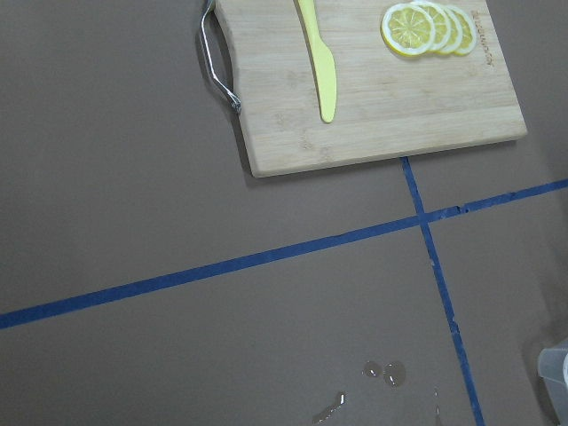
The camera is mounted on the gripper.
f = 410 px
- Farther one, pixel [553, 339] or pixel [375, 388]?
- Pixel [553, 339]
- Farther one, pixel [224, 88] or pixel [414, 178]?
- Pixel [414, 178]
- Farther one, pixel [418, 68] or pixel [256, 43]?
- Pixel [418, 68]
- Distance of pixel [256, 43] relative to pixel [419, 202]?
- 220 mm
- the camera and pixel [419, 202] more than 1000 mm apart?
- No
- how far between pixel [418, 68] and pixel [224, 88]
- 208 mm
